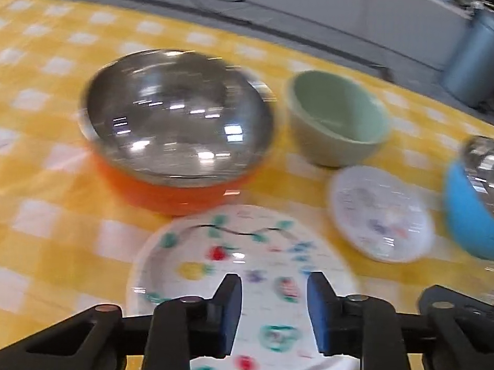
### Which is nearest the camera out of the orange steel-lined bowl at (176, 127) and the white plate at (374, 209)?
the orange steel-lined bowl

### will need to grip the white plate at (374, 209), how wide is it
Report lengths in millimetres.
100mm

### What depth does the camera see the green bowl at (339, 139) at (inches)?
11.7in

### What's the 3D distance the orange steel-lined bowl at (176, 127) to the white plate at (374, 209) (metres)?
0.178m

